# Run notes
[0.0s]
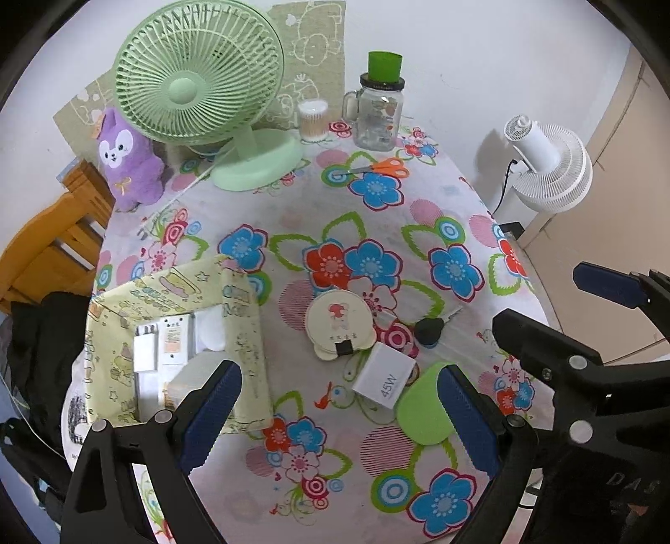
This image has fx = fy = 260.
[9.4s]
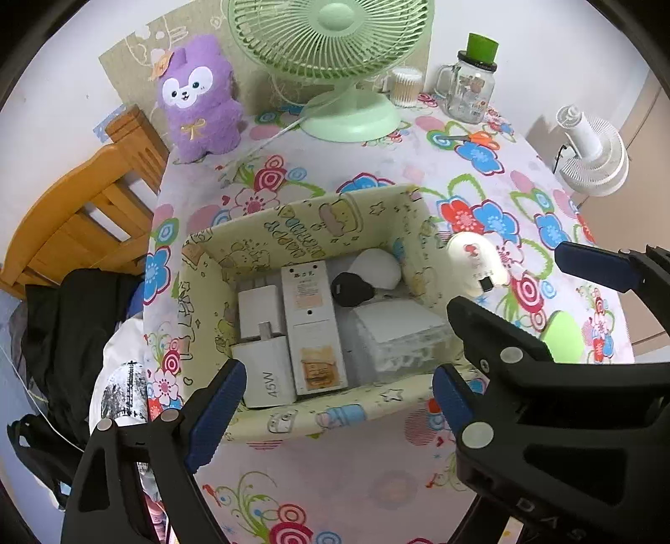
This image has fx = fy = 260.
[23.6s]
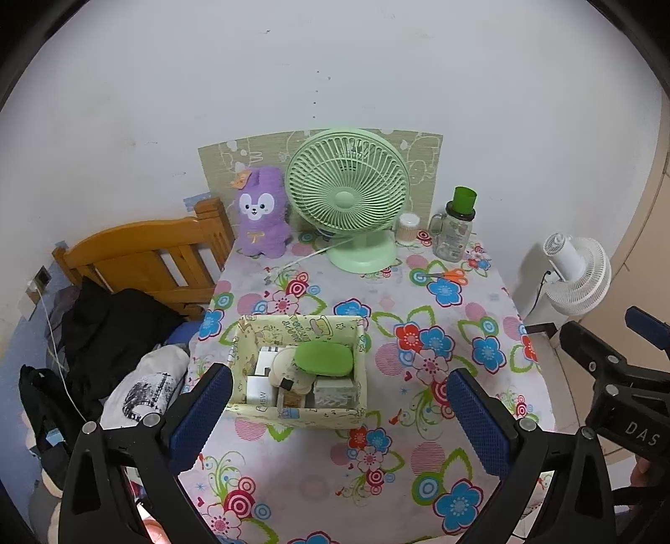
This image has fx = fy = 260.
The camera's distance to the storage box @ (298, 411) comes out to 296 mm.
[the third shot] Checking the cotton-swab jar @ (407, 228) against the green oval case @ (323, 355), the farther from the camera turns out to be the cotton-swab jar.
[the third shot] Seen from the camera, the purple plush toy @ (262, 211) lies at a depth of 562 mm.
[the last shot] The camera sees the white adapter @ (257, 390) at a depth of 369 mm.
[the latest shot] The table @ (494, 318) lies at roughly 492 mm from the camera.
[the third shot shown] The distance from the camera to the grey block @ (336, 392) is 326 mm.
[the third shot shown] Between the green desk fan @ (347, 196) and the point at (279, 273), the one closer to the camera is the green desk fan @ (347, 196).
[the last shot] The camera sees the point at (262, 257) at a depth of 646 mm.
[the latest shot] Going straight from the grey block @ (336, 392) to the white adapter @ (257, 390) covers 133 mm.
